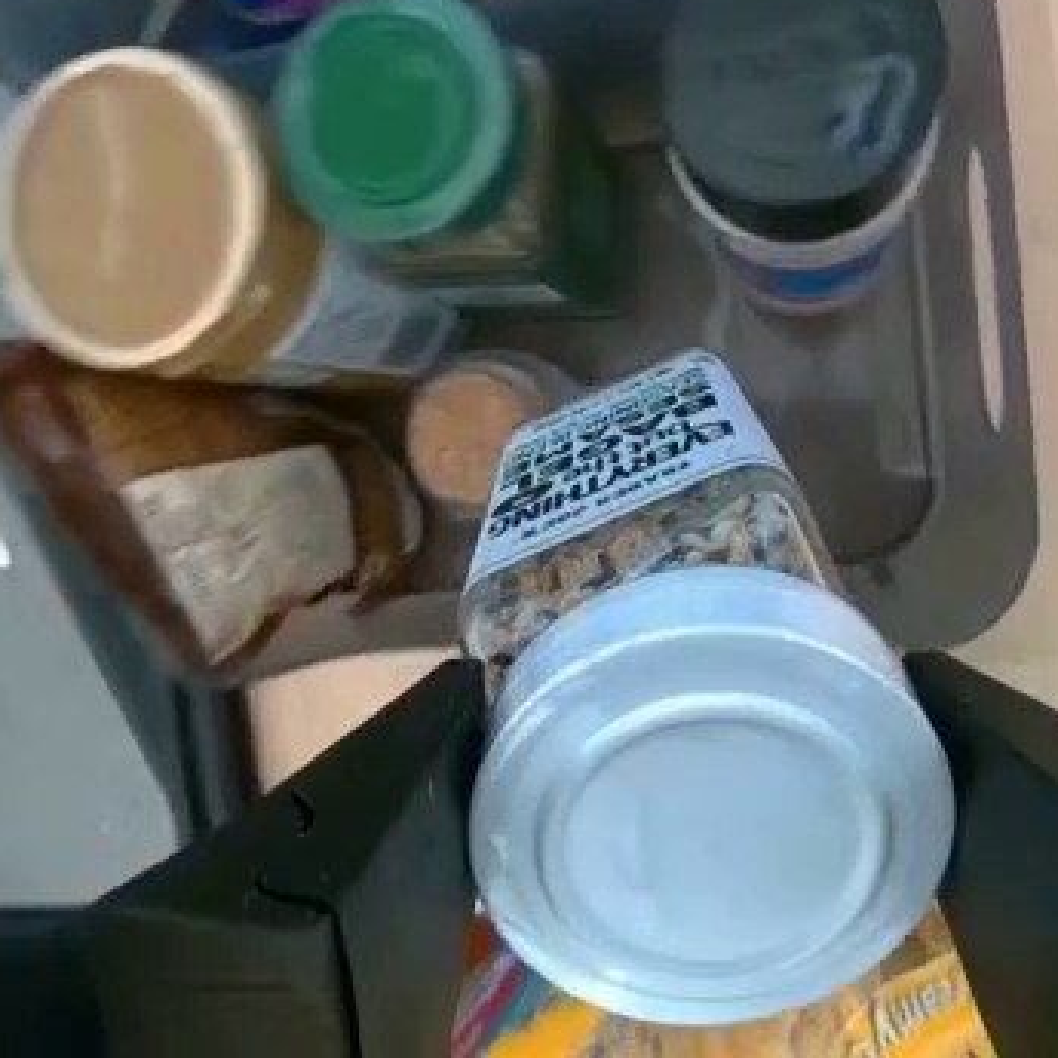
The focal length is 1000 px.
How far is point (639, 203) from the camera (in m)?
0.279
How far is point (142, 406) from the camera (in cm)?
20.3
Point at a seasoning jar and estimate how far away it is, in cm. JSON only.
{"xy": [446, 164], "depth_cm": 17.8}
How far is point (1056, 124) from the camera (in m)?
0.255
